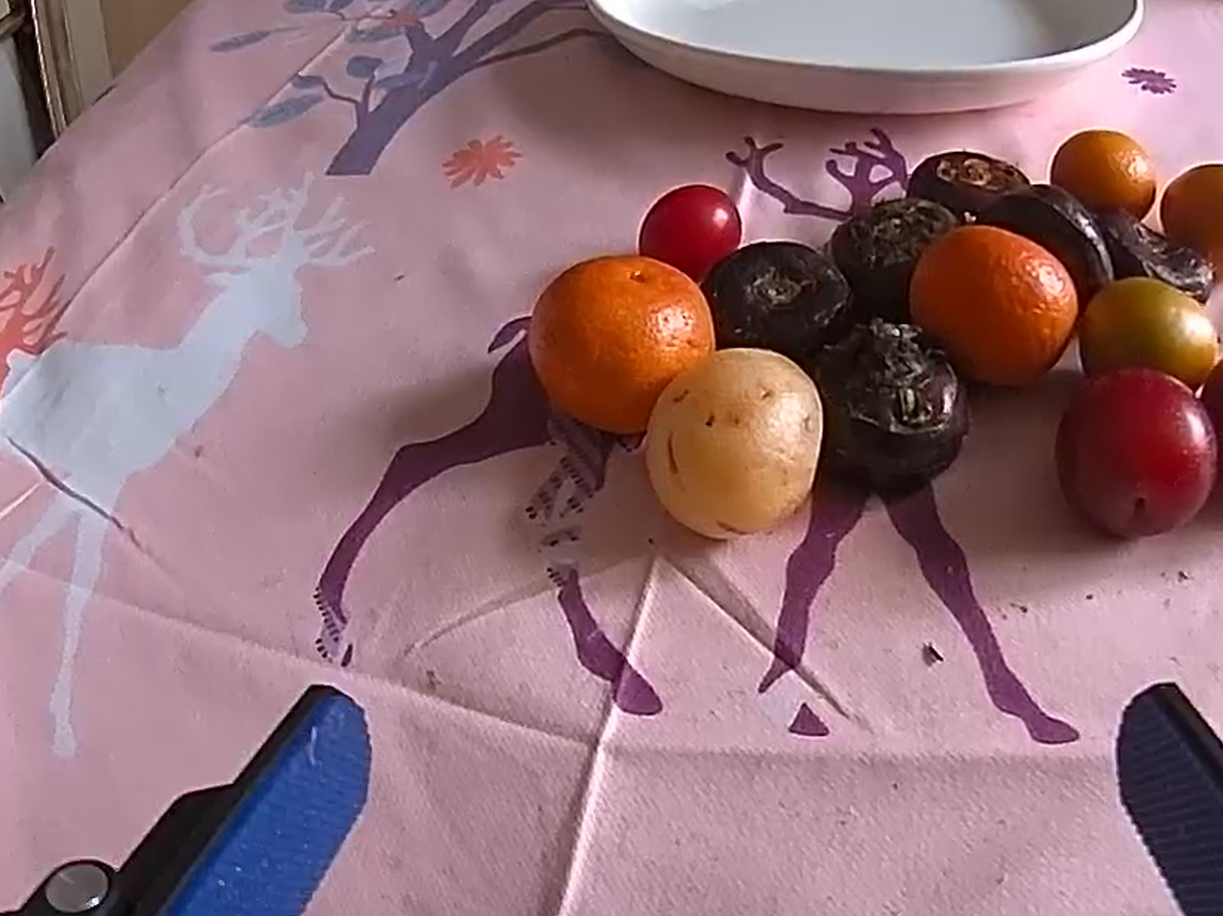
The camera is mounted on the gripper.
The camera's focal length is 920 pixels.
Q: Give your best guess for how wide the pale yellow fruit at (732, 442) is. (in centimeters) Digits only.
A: 3.9
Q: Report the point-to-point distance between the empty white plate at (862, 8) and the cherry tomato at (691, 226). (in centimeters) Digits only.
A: 23.1
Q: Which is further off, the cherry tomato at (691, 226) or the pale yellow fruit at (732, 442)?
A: cherry tomato
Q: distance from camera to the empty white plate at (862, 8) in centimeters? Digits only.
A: 41.8
